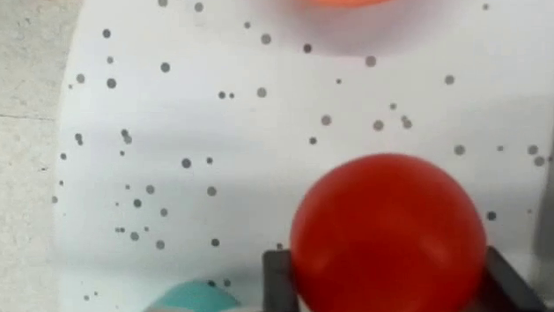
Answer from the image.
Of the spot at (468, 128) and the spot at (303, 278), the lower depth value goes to the spot at (303, 278).
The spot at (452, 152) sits 200 mm from the camera.
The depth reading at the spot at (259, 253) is 217 mm.
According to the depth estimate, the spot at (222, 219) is 218 mm from the camera.
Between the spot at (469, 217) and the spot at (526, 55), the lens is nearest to the spot at (469, 217).
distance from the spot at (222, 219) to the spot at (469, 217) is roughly 93 mm
